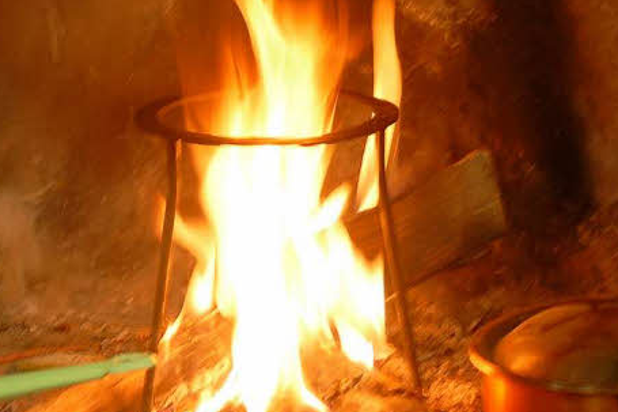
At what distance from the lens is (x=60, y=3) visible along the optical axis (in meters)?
3.17

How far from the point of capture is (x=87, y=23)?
3179 mm

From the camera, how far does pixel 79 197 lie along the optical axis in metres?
3.23

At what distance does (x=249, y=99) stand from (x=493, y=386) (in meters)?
0.71

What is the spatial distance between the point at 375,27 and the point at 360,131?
727 mm

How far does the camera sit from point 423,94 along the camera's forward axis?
3.22m

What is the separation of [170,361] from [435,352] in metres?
0.53

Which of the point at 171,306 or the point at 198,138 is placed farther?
the point at 171,306

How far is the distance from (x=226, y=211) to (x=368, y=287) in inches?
12.4

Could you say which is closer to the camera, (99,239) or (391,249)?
(391,249)

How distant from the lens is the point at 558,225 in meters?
3.24

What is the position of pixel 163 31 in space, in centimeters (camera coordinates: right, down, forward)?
(-28, -33, 319)

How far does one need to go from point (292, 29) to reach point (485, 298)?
2.10ft

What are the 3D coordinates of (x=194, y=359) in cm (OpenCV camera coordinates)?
(-20, 27, 289)

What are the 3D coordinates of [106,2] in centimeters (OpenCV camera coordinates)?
(-38, -39, 318)

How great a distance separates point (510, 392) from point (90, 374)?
0.69 metres

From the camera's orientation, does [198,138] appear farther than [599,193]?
No

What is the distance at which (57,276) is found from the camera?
3.26 metres

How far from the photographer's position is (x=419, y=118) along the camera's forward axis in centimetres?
323

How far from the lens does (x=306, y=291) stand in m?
2.92

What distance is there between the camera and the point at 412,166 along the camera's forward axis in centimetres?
325
